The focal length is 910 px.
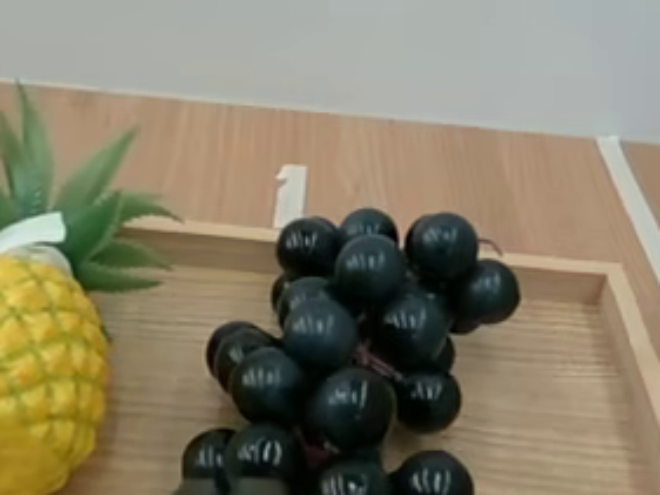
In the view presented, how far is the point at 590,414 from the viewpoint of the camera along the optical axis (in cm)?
30.4

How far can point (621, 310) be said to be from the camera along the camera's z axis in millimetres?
327

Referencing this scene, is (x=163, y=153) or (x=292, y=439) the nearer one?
(x=292, y=439)

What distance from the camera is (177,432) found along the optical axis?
0.918 feet

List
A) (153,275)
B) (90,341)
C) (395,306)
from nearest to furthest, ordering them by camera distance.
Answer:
(90,341), (395,306), (153,275)

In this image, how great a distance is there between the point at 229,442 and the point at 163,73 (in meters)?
0.292

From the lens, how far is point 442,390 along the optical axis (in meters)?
0.265

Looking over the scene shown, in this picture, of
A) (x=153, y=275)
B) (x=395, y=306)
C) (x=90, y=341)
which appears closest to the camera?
(x=90, y=341)

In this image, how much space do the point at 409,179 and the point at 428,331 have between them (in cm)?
18.3

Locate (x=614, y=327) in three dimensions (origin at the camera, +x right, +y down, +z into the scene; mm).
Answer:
(103, 29, 330)

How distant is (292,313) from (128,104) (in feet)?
0.841

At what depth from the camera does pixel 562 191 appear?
443 millimetres

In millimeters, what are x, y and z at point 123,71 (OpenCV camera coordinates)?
(-108, -92, 480)

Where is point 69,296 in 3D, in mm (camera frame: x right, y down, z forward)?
(-71, 14, 249)

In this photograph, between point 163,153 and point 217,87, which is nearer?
point 163,153

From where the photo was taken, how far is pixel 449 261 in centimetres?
28.0

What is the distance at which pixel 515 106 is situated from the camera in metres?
0.486

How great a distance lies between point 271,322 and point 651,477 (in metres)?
0.138

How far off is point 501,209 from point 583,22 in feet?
0.369

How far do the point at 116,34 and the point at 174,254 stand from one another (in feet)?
0.563

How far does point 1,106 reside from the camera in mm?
458

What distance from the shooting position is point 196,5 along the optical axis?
0.459 m

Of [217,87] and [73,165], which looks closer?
[73,165]
